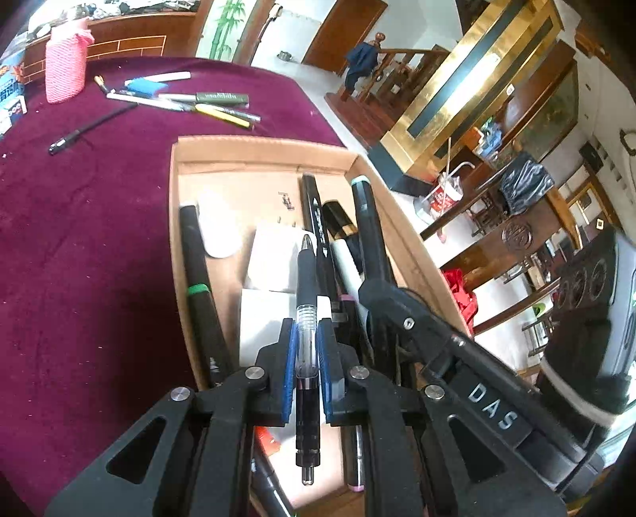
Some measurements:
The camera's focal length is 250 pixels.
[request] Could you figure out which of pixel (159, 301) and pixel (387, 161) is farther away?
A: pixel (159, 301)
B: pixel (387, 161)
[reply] B
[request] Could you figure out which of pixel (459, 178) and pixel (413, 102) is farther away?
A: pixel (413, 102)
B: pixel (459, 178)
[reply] B
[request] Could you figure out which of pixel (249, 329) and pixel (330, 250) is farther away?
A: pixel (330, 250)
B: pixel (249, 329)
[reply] A
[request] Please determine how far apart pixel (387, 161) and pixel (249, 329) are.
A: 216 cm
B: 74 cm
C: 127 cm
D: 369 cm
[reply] A
